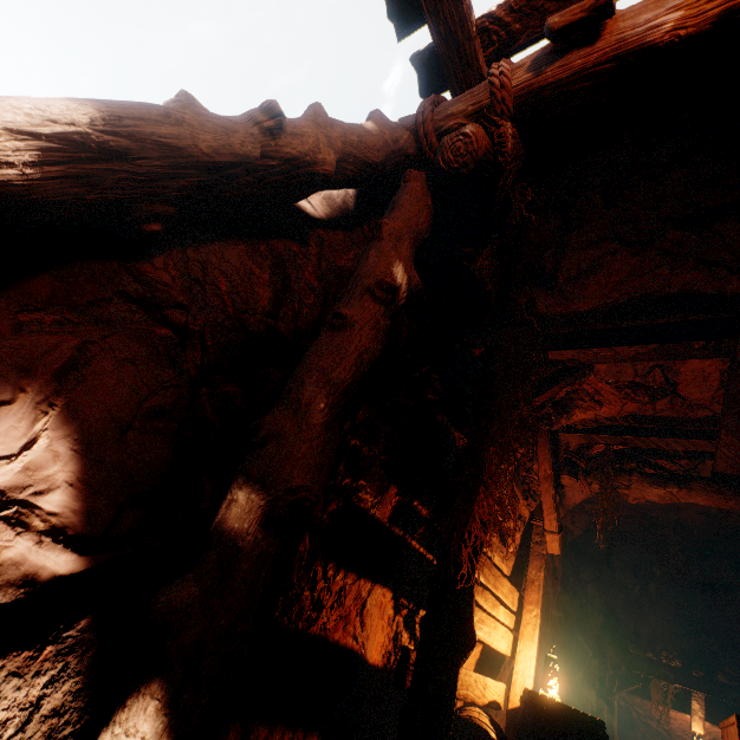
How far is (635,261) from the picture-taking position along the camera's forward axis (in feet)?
11.2

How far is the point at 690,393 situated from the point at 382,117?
455cm

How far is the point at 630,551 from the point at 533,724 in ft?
25.9

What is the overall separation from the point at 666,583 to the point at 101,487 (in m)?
12.2

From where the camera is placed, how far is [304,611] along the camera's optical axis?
2.46 m

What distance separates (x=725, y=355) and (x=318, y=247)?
13.1 ft

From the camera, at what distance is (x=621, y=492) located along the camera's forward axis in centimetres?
528

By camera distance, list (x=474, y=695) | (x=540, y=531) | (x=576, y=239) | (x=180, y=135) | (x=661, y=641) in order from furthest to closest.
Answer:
(x=661, y=641) → (x=540, y=531) → (x=474, y=695) → (x=576, y=239) → (x=180, y=135)

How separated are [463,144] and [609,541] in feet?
34.2

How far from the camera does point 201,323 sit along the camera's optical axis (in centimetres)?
169

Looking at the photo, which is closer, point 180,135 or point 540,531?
point 180,135

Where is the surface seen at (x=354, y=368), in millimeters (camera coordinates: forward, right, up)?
(1963, -85, 10)

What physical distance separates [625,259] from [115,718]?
14.4 ft

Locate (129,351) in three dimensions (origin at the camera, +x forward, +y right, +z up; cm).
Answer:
(144, -92, 7)

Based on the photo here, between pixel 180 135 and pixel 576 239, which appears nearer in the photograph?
pixel 180 135

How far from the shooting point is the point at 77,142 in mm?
1160

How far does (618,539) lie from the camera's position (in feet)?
30.5

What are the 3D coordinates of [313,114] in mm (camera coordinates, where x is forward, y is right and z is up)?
(2201, -328, 1485)

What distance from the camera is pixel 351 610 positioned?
294cm

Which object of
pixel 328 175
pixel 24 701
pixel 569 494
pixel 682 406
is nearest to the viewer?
pixel 24 701

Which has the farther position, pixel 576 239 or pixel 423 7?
pixel 576 239

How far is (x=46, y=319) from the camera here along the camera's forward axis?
4.18 ft

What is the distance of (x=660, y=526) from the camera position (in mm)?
7608
